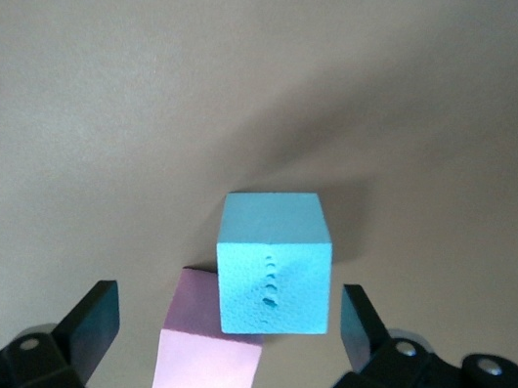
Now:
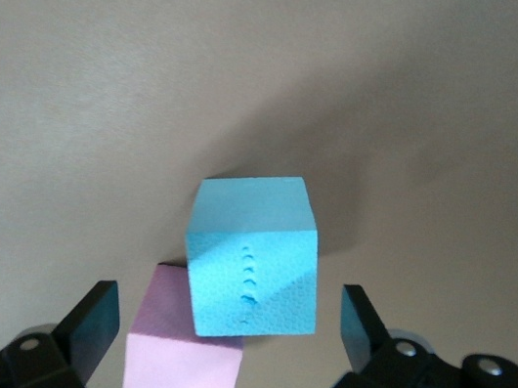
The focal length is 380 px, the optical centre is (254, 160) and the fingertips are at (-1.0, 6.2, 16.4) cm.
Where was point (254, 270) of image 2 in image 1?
[275, 276]
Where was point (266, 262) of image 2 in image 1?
[286, 270]
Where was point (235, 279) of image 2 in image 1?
[258, 283]
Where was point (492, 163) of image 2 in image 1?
[489, 178]
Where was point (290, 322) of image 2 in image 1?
[305, 322]
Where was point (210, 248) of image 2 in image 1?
[238, 256]
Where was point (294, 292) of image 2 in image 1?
[310, 297]
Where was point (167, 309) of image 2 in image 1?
[194, 308]
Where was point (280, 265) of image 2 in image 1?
[298, 273]
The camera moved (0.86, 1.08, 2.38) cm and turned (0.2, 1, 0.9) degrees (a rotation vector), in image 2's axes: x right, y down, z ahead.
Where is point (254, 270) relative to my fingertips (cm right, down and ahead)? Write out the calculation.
In image 1: (275, 276)
Lens distortion: small
Without the rotation = (275, 276) rotated by (-0.2, -1, -0.9) degrees = (270, 277)
Parallax in x = 270 - 254 = 16 px
Pixels from centre = 270 - 254 = 16 px
Depth = (focal length * move right - pixels from centre * move ahead) / parallax = (380 * 0.86 - 16 * 2.38) / 16 = (326.8 - 38.08) / 16 = 288.72 / 16 = 18.0 cm
Right of the camera = (x - centre x) * depth / focal length = (254 - 254) * 18.0 / 380 = 0.0 cm
Down from the camera = (y - centre y) * depth / focal length = (270 - 160) * 18.0 / 380 = 5.2 cm
Offset = (right, down, depth) - fingertips = (0.0, 5.2, 18.0) - (-1.0, 6.2, 16.4) = (1.0, -1.0, 1.6) cm
Between the fingers? no
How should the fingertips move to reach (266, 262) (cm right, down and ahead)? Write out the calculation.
In image 1: (286, 270)
Lens distortion: small
Without the rotation = (286, 270) rotated by (-0.2, -1, -0.9) degrees = (281, 271)
Parallax in x = 281 - 266 = 15 px
Pixels from centre = 281 - 254 = 27 px
Depth = (focal length * move right - pixels from centre * move ahead) / parallax = (380 * 0.86 - 27 * 2.38) / 15 = (326.8 - 64.26) / 15 = 262.54 / 15 = 17.5 cm
Right of the camera = (x - centre x) * depth / focal length = (266 - 254) * 17.5 / 380 = 0.6 cm
Down from the camera = (y - centre y) * depth / focal length = (262 - 160) * 17.5 / 380 = 4.7 cm
Offset = (right, down, depth) - fingertips = (0.6, 4.7, 17.5) - (-1.0, 6.2, 16.4) = (1.6, -1.5, 1.1) cm
Between the fingers? maybe
